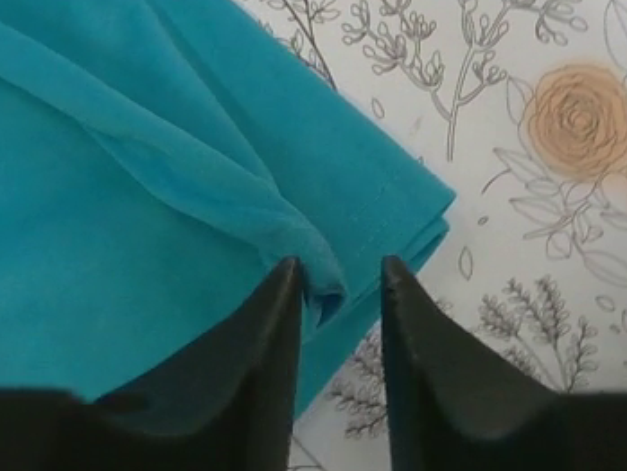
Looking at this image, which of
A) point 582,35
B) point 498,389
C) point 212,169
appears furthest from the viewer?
point 582,35

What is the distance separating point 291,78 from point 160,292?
0.077 metres

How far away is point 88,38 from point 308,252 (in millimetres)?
95

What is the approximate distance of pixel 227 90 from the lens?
8.67 inches

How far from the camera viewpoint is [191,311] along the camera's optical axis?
0.218 meters

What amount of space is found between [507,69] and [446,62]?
2.1 centimetres

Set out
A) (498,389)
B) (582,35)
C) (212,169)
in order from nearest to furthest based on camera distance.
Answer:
(498,389) → (212,169) → (582,35)

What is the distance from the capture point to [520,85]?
0.228 metres

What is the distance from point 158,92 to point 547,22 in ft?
0.425

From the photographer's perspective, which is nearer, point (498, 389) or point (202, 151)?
point (498, 389)

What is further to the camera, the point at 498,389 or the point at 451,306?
the point at 451,306

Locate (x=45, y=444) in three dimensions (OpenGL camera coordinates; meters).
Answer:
(-0.012, -0.010, -0.034)

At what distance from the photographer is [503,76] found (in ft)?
0.750

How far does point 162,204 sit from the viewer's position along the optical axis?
219 mm

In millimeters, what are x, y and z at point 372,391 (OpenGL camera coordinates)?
(19, -48, -224)

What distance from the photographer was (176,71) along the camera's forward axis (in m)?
0.216

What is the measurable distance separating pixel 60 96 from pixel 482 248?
0.139m

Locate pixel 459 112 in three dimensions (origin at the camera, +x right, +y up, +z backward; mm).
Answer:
(48, 40, -228)

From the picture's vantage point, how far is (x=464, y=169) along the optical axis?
22.7cm

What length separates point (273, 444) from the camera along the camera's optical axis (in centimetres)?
7.8

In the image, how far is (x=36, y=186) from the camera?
219 mm

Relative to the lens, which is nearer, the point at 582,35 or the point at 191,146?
the point at 191,146

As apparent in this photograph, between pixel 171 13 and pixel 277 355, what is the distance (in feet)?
0.524
